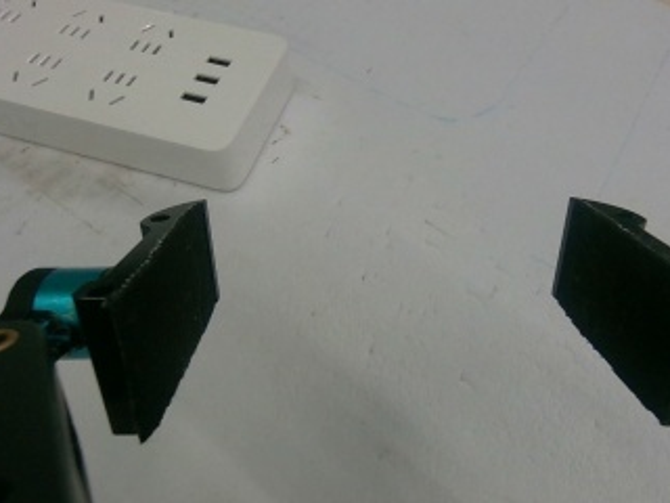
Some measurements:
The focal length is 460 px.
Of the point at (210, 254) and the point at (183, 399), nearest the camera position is the point at (210, 254).
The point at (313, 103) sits 25.8 cm from the camera.
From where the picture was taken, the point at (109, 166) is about 23.4 cm away.
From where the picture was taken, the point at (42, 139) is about 23.5 cm away.
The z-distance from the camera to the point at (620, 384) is 17.7 cm.
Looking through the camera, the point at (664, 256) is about 7.7 cm away.
